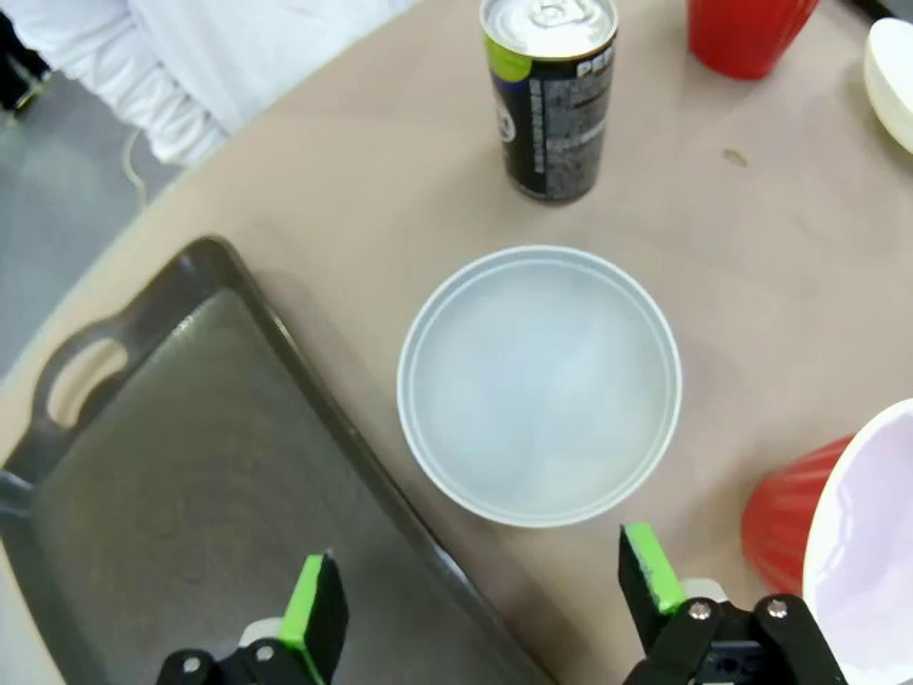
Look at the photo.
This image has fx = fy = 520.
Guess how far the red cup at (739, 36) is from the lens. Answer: In camera coordinates, the red cup at (739, 36) has a depth of 22.6 centimeters.
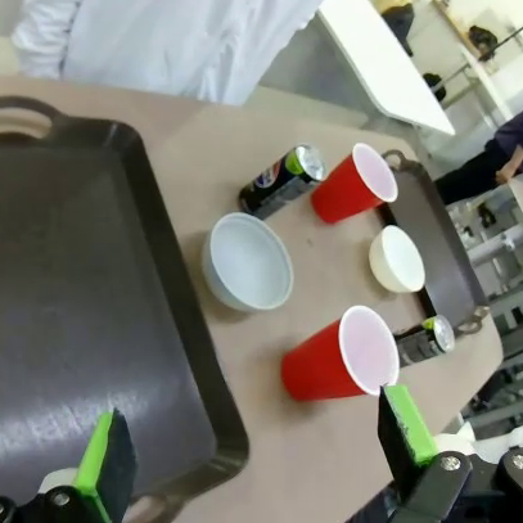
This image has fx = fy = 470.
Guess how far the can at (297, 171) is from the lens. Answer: In camera coordinates, the can at (297, 171) has a depth of 52.7 centimeters.
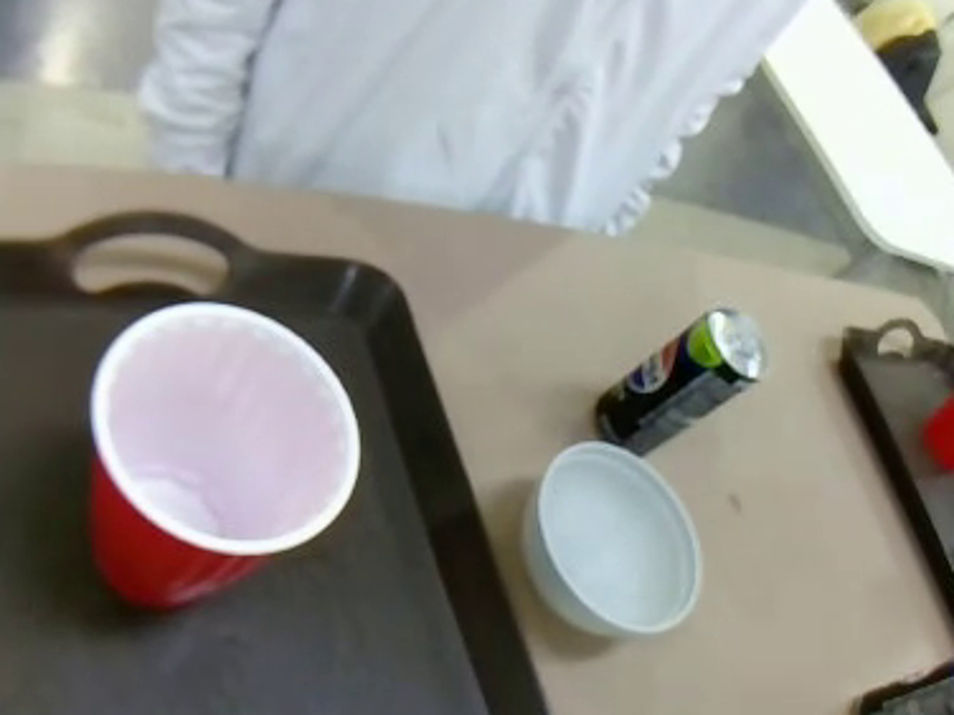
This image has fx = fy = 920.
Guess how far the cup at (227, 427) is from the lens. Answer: In camera coordinates, the cup at (227, 427) has a depth of 36.9 centimeters.
